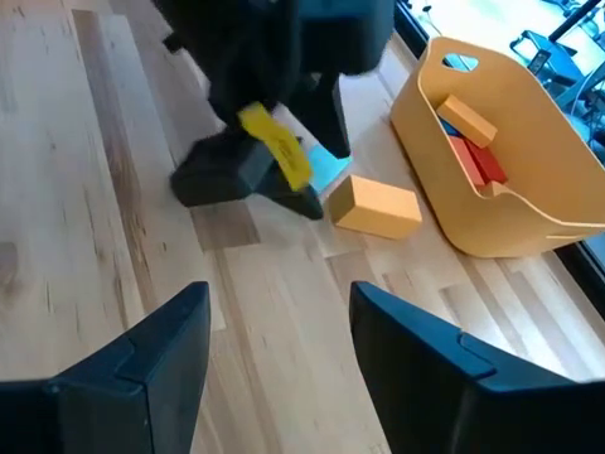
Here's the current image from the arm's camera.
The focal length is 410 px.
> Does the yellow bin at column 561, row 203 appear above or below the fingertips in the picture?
above
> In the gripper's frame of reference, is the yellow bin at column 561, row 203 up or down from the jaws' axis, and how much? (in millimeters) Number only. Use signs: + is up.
-54
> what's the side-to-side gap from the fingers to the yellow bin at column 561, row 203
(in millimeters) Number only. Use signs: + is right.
278
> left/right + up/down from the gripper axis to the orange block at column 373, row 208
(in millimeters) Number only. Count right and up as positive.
[81, -34]
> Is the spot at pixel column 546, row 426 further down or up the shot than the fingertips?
down
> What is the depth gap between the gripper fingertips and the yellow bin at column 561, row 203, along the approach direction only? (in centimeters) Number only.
26.2
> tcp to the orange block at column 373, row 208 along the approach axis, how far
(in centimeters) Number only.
18.5
